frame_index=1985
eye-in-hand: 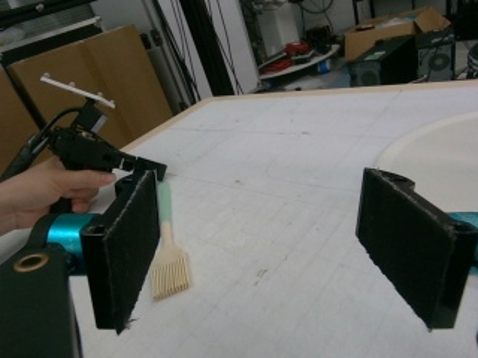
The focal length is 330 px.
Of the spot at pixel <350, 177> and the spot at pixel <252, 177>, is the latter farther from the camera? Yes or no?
yes
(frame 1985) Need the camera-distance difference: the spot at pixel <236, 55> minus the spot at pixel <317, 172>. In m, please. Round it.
2.1 meters
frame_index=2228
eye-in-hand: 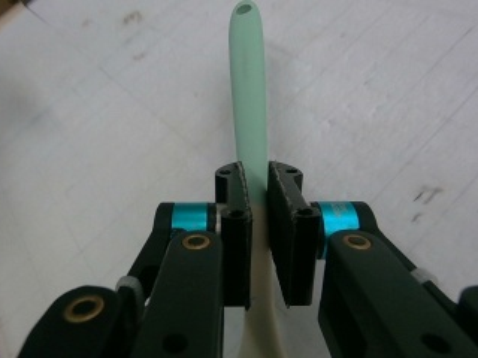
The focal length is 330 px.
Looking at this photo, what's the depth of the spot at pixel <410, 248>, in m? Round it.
0.1 meters
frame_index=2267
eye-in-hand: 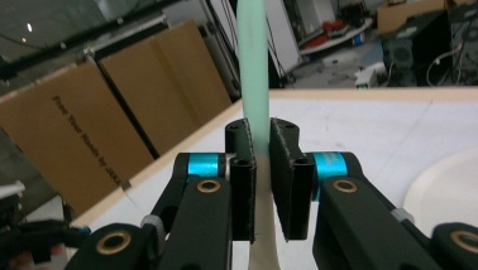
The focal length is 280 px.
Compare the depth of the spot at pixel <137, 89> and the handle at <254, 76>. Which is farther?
the spot at pixel <137, 89>
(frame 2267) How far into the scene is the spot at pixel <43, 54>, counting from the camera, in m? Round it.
1.0 meters
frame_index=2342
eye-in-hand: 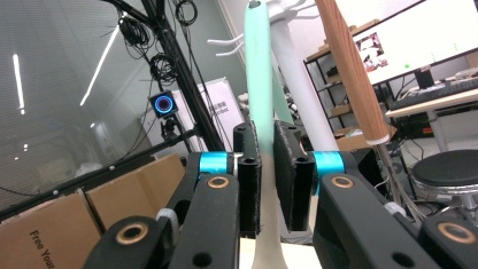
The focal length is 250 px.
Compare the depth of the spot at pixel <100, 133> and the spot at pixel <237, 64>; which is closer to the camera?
the spot at pixel <100, 133>
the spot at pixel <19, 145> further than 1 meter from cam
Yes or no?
yes
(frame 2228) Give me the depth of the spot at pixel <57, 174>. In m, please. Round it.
0.2 meters
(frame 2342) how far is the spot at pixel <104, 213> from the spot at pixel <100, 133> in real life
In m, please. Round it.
1.1 meters
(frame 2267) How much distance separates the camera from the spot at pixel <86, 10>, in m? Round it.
2.4 meters
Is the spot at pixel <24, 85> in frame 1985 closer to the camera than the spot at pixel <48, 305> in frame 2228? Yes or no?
no
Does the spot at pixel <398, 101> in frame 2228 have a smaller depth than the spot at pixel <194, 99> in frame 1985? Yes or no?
yes
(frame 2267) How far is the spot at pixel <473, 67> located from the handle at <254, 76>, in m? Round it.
1.8 meters
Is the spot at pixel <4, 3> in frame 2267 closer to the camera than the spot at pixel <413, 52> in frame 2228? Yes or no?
no
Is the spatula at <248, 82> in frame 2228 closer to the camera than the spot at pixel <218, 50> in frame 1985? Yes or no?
yes
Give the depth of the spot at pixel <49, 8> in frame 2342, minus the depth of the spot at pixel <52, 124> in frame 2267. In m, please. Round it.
0.9 meters
